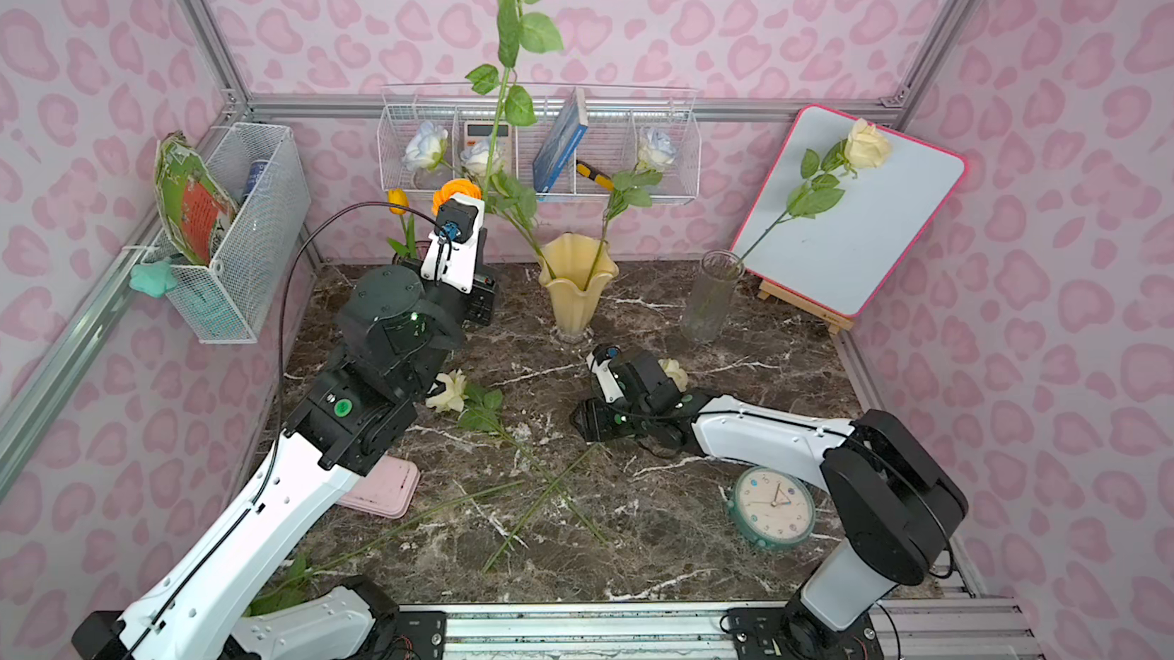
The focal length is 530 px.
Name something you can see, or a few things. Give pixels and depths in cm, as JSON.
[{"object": "blue white rose two", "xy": [656, 150], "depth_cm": 83.8}, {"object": "blue white rose one", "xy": [426, 150], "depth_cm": 80.6}, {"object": "yellow ceramic vase", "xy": [578, 271], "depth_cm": 99.3}, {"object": "wooden easel", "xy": [803, 307], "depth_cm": 110.4}, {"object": "clear glass vase", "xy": [715, 281], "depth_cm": 94.9}, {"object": "green red picture card", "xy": [196, 209], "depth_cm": 77.0}]
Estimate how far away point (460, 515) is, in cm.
86.6
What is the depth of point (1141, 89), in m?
0.616
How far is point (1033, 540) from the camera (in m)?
0.759
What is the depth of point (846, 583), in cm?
56.8
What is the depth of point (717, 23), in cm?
88.2
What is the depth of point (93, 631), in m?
0.381
